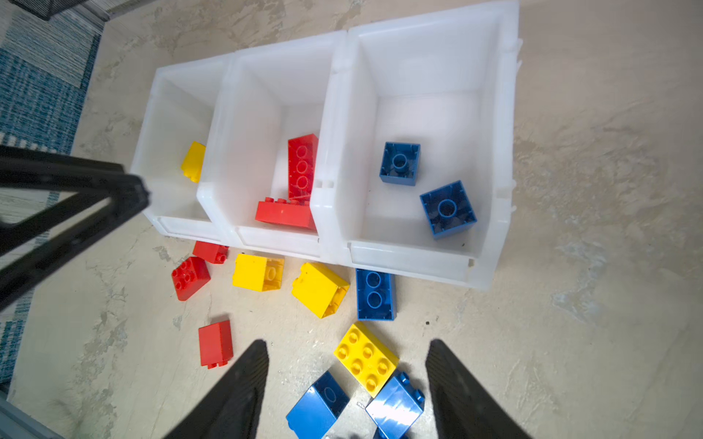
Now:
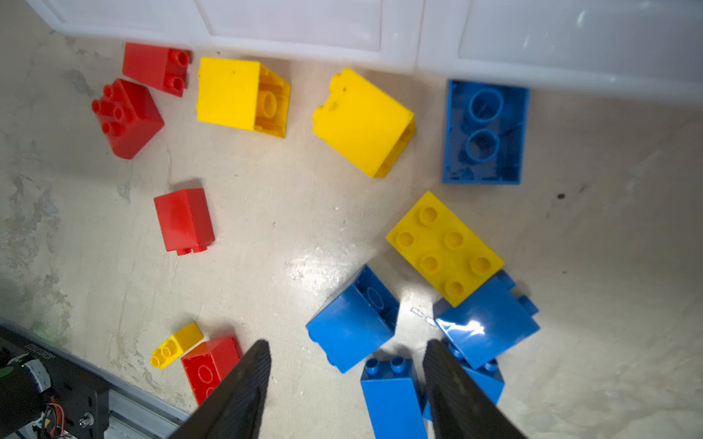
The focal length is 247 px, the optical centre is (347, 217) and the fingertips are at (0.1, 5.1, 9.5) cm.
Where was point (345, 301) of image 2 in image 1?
[308, 397]
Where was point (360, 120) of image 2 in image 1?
[313, 289]
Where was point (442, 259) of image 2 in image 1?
[363, 364]
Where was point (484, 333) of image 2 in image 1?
[393, 417]
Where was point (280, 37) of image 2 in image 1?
[277, 248]
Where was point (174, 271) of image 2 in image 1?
[202, 382]
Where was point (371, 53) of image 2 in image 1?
[317, 258]
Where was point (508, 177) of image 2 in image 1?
[387, 317]
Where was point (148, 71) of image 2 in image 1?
[206, 253]
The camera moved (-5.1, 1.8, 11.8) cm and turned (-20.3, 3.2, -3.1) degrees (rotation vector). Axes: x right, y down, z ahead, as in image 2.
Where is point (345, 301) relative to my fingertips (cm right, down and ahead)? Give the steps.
In image 1: (308, 397)
Lens distortion: small
Corrected for the turn = (308, 397) rotated by (20.3, -3.2, 3.1) degrees = (295, 286)
Disparity in x = 295 - 345 = -50 px
Pixels from centre = 295 - 347 = -52 px
Depth = (focal length * move right - pixels from centre * move ahead) / disparity = (247 * (-5.1) - (-52) * 11.8) / (-50) = (-1259.7 - (-613.6)) / (-50) = -646.1 / (-50) = 12.9 cm
Right of the camera: about -0.1 cm
Down from the camera: about 4.1 cm
Offset = (right, down, depth) - fingertips = (-0.1, 4.1, 12.9) - (0.1, 5.1, 9.5) = (-0.2, -1.0, 3.4) cm
If I closed now, would that point be between the fingertips? no
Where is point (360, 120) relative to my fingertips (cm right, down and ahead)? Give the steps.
In image 1: (313, 289)
Lens distortion: small, but non-square pixels can throw off triangulation
Estimated depth: about 11.5 cm
Right of the camera: about 0.6 cm
Down from the camera: about -4.2 cm
Offset = (right, down, depth) - fingertips = (0.6, -4.2, 11.5) - (0.1, 5.1, 9.5) = (0.5, -9.3, 2.0) cm
If I closed now, would that point be between the fingertips? no
